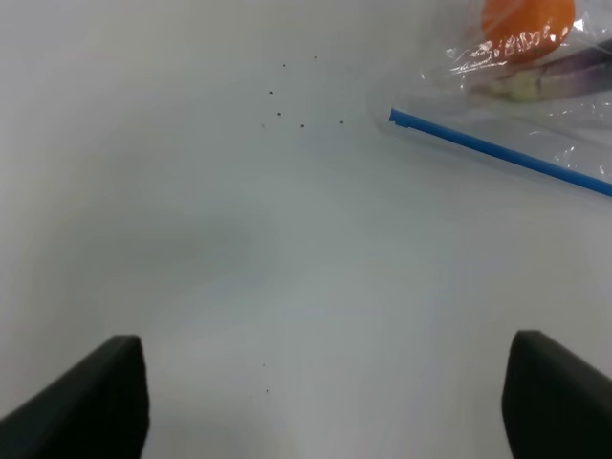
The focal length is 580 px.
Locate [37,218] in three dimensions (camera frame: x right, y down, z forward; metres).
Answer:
(-0.208, -0.011, 0.444)

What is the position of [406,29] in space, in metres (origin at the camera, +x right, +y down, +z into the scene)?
(0.094, -0.201, 0.577)

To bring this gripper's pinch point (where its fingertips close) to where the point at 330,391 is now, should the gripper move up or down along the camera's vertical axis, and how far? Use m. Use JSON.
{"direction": "down", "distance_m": 0.071}

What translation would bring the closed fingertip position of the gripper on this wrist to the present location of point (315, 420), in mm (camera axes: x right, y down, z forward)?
(-1, 85, 235)

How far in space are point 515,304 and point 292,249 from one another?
16.3 cm

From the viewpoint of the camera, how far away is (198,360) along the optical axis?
38.0 cm

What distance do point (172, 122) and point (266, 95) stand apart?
0.087m

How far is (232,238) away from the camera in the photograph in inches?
17.18

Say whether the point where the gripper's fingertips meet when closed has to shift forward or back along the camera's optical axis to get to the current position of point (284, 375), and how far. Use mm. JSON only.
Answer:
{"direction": "forward", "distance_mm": 251}

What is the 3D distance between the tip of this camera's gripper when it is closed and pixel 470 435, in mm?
266

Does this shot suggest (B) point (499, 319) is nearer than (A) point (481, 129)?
Yes

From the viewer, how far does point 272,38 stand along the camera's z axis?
56.4cm

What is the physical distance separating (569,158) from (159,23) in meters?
0.401

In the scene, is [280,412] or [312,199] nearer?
[280,412]

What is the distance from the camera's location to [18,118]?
0.501 metres

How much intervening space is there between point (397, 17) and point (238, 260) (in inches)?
12.52

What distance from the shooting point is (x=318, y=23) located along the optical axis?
57.8 centimetres

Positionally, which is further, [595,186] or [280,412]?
[595,186]

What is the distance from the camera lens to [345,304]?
40.5 centimetres

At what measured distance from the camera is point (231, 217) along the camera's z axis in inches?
17.61

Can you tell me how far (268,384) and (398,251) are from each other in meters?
0.138

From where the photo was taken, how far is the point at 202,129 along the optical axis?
0.498m

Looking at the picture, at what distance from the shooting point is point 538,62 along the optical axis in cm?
54.0

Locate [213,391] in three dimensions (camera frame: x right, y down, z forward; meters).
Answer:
(-0.062, 0.100, 0.369)
